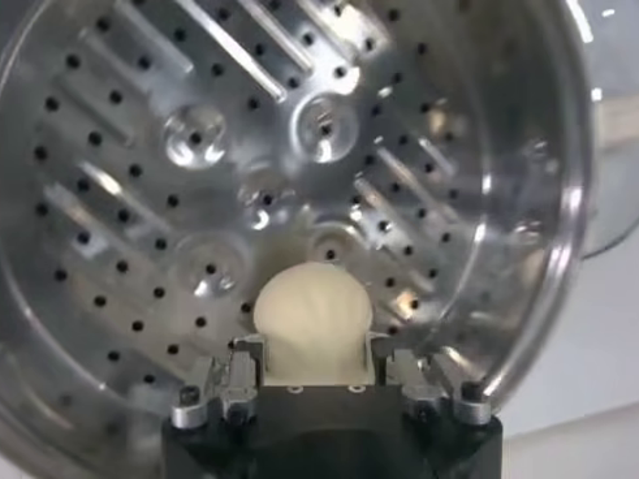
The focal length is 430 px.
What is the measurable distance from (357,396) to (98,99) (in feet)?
0.609

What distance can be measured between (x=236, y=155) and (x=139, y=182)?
0.053m

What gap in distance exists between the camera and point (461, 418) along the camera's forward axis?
14.7 cm

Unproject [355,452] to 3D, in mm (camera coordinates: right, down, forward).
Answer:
(11, 64, 129)

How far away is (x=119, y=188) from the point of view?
8.62 inches

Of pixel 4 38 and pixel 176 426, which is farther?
pixel 4 38

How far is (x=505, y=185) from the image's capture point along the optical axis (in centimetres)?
26.6

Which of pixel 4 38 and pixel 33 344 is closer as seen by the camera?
pixel 4 38

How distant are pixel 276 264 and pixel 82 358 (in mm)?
118

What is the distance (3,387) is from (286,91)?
7.66 inches

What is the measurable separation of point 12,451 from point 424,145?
256 mm

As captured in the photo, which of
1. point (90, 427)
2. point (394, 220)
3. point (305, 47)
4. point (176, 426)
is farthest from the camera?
point (394, 220)

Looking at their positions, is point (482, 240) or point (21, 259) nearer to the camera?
point (21, 259)

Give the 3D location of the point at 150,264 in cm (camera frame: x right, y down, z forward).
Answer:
(-9.3, 1.4, 23.0)

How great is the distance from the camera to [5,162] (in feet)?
0.648

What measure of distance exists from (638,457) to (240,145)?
0.663 meters

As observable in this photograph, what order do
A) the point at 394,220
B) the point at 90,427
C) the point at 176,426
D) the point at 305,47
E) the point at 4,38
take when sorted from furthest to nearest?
1. the point at 394,220
2. the point at 305,47
3. the point at 90,427
4. the point at 4,38
5. the point at 176,426

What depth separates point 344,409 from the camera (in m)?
0.149

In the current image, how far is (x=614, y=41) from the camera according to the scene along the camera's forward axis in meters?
0.470

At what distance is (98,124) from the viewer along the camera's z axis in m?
0.211

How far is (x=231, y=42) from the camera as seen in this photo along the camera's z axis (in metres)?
0.223

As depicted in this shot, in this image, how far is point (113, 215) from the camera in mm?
221

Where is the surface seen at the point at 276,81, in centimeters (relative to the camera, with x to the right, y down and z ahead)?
(-2.4, -8.6, 23.4)
